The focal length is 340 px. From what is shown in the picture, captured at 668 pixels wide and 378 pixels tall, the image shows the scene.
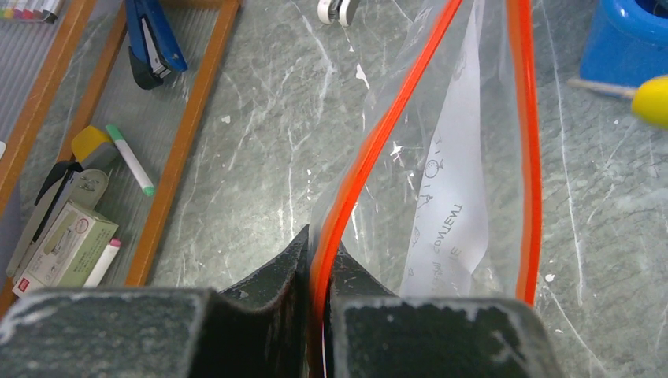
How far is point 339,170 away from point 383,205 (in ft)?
0.210

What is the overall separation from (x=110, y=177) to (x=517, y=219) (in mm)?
479

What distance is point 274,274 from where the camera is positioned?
0.091m

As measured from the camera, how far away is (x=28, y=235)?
0.396 m

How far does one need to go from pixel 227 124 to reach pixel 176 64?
3.78 inches

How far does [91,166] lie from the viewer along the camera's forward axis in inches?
16.49

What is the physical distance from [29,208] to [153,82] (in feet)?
0.746

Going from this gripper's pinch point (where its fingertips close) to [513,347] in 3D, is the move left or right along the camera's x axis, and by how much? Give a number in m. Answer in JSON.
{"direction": "right", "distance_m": 0.023}

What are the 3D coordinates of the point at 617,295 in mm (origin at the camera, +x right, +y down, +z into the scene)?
(255, 94, 301)

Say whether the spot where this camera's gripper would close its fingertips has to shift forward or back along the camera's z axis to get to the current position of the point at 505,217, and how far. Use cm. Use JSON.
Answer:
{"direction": "forward", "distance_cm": 18.7}

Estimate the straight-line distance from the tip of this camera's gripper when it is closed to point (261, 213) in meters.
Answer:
0.254

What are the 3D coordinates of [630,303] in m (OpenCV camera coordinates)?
(0.263, 0.099, 0.297)

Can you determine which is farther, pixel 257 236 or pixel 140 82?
pixel 140 82

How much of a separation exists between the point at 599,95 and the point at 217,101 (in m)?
0.437

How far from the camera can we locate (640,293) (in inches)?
11.72

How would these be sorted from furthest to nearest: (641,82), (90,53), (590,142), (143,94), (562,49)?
1. (90,53)
2. (143,94)
3. (562,49)
4. (590,142)
5. (641,82)

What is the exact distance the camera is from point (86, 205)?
16.14 inches

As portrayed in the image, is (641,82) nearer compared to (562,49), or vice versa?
(641,82)

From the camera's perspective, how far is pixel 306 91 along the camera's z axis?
1.377 ft

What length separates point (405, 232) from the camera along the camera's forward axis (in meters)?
0.352

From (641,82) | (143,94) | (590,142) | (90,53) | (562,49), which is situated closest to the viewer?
(641,82)

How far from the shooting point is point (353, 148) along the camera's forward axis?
388 millimetres

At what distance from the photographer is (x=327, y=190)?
1.195 ft

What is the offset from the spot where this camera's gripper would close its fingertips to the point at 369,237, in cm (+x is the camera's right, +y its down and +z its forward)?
(4.4, 3.1, 20.8)

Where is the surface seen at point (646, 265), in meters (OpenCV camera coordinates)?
(0.281, 0.067, 0.302)

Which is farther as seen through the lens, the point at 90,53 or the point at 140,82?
the point at 90,53

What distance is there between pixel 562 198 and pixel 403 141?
16.6 centimetres
